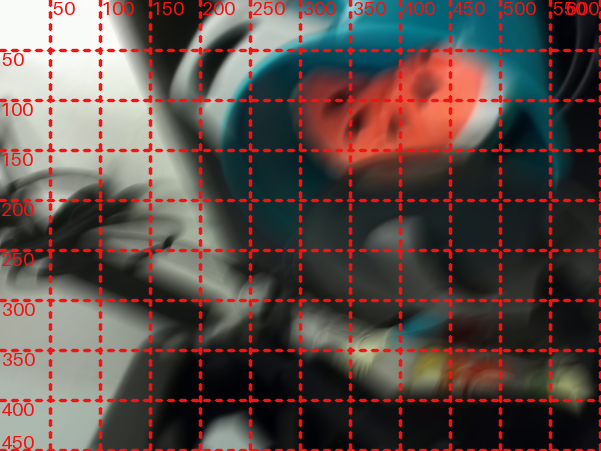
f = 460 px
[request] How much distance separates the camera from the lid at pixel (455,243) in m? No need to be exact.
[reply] 0.15 m
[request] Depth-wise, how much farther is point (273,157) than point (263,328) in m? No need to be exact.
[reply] 0.08 m
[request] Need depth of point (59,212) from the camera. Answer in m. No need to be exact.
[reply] 0.37 m
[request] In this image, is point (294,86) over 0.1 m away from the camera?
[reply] yes
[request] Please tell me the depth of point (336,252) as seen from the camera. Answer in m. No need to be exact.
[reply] 0.17 m
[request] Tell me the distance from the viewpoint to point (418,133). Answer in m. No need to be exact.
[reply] 0.17 m
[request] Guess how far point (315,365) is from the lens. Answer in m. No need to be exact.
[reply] 0.09 m
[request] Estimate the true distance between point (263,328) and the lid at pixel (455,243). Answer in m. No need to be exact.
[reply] 0.07 m
